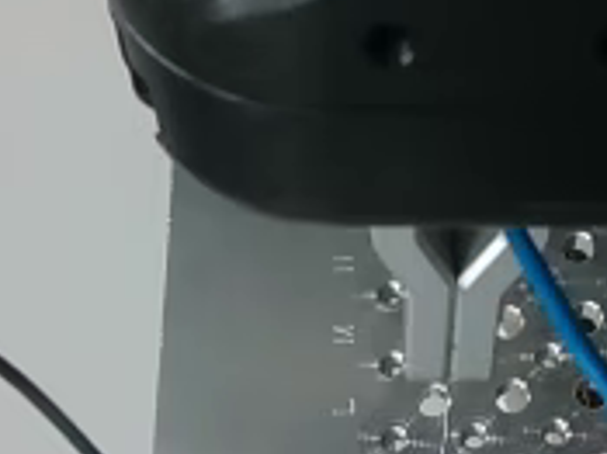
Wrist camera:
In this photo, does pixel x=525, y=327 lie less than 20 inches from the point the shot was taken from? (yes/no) yes
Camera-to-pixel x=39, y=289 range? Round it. roughly 12 inches
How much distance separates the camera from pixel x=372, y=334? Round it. roughly 11 inches
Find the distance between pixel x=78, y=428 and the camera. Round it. roughly 12 inches
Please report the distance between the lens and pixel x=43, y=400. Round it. roughly 12 inches
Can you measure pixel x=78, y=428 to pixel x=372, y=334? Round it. roughly 4 inches
